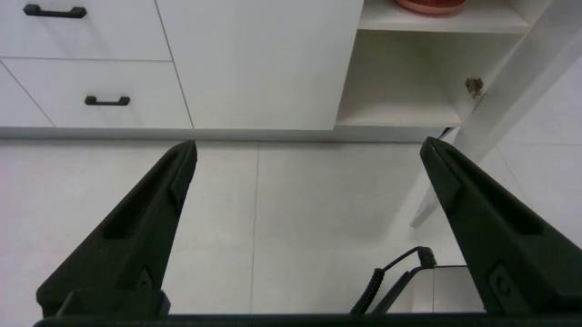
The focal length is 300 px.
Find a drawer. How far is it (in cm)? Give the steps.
Position in the image: (59, 82)
Edges: (28, 92), (182, 96)
Size in the image = √((182 − 28)² + (96 − 92)²) = 154 px
True size ≈ 34.2 cm
Depth = focal length × true size ÷ size in the image = 300 × 34.2 ÷ 154 = 66.6 cm
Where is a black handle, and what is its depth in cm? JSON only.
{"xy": [122, 103], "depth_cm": 64.9}
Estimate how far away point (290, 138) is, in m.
0.858
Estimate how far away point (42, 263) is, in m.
0.632
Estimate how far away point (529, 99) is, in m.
0.585
